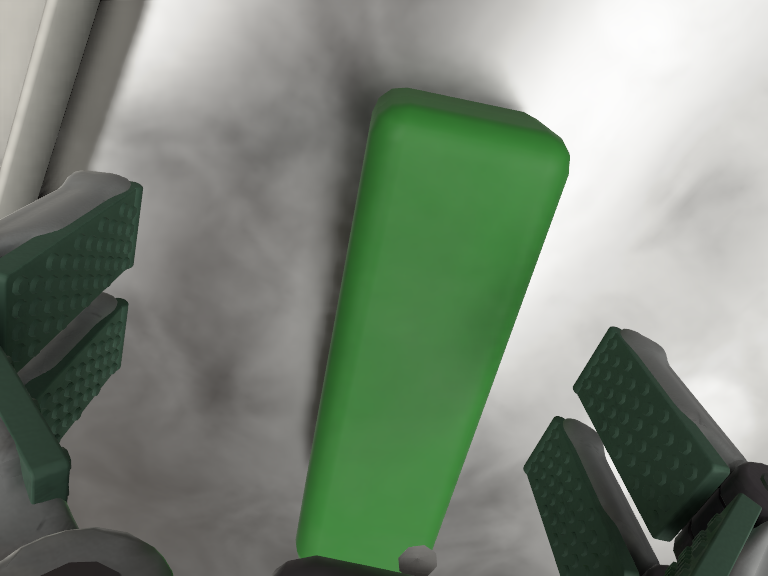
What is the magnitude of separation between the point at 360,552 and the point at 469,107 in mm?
181

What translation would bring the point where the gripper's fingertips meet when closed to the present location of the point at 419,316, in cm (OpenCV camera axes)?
(1.7, -0.5, 3.7)

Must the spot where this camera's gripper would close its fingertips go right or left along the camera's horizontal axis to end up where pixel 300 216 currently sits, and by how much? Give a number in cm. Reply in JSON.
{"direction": "left", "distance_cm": 2.7}

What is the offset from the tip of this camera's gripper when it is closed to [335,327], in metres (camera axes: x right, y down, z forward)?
(-0.011, -0.001, 0.048)

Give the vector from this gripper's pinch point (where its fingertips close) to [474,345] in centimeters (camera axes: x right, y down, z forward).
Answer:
(3.6, 0.5, 4.2)

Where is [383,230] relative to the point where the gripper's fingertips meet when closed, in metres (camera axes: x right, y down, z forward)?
(0.006, -0.031, 0.024)

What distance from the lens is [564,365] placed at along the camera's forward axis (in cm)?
24.2

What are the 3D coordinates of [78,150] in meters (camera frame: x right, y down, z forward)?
(-0.112, -0.051, 0.198)

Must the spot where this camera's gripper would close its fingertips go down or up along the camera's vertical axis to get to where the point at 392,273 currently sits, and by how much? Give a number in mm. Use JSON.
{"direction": "up", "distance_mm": 19}

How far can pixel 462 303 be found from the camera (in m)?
0.170

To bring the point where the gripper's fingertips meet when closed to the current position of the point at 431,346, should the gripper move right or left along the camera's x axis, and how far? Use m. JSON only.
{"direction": "right", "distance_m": 0.022}

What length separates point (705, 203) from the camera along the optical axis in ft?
0.676

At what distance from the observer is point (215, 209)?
0.684 ft

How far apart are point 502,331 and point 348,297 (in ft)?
0.169

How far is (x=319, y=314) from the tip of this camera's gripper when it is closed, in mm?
97

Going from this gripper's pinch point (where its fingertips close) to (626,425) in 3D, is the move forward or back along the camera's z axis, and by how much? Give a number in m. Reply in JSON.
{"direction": "back", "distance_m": 0.019}

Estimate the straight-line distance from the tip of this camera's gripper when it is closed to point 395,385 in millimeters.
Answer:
54

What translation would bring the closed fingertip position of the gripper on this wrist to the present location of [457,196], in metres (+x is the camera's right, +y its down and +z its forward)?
(0.027, -0.040, 0.018)

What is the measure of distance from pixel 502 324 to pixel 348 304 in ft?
0.165

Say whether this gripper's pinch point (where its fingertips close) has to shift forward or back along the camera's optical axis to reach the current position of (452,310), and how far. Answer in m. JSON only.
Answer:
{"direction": "forward", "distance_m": 0.036}
